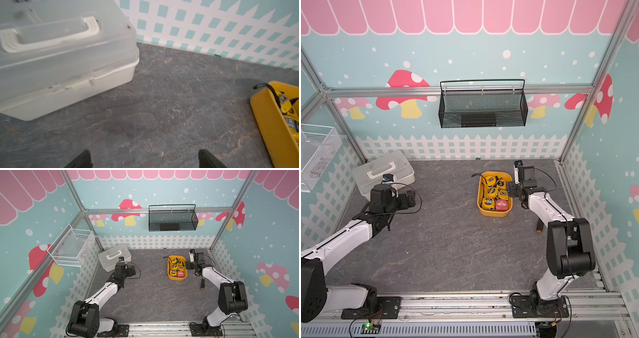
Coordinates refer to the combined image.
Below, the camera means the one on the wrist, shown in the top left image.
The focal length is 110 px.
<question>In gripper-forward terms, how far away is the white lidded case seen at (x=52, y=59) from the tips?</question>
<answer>97 mm</answer>
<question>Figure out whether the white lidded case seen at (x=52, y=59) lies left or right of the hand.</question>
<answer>left</answer>
